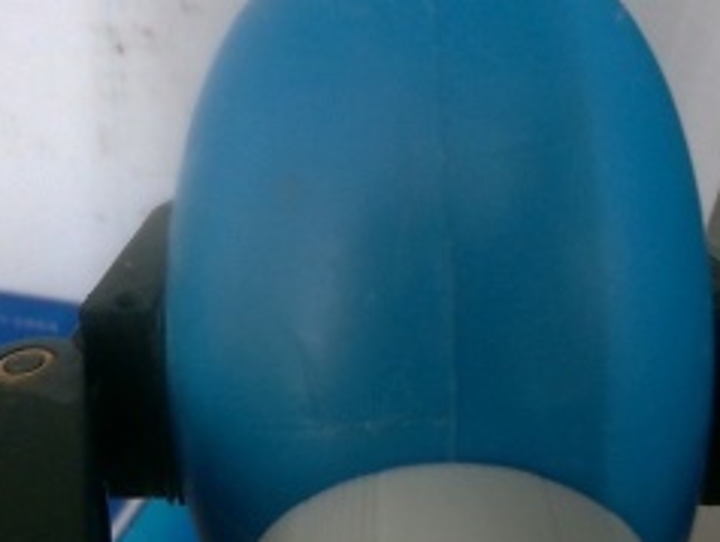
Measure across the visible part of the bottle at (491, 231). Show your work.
Actual size ≈ 5.8 cm
Edges: (170, 231), (703, 231)
Apparent size = 703 − 170 = 533 px
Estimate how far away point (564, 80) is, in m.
0.069
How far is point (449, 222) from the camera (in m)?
0.065
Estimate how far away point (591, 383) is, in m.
0.063
